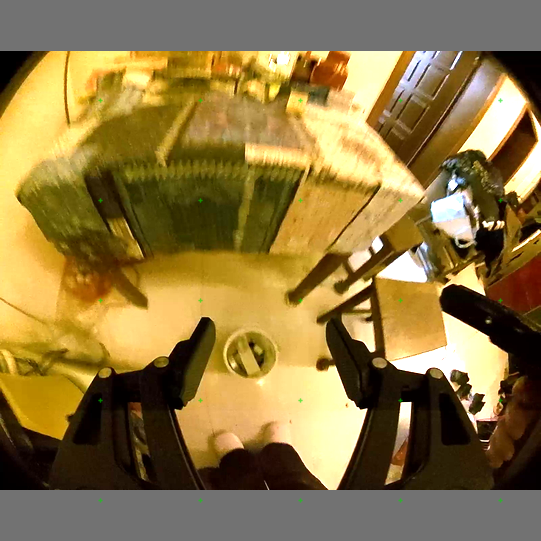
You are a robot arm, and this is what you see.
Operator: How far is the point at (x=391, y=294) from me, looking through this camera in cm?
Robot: 52.8cm
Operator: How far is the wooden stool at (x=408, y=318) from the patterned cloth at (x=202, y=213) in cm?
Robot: 60.2cm
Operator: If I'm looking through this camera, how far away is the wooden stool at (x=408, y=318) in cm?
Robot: 50.7cm
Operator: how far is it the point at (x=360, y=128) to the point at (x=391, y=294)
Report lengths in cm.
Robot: 46.3cm
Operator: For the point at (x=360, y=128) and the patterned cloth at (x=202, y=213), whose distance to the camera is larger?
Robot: the point at (x=360, y=128)
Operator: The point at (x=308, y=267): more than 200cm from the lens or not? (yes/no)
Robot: no
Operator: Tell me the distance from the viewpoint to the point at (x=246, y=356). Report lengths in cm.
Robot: 71.0cm
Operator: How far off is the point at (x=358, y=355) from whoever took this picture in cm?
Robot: 8.2cm
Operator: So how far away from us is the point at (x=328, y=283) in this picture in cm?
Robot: 102.1cm
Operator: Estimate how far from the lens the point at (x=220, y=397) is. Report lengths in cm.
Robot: 67.5cm
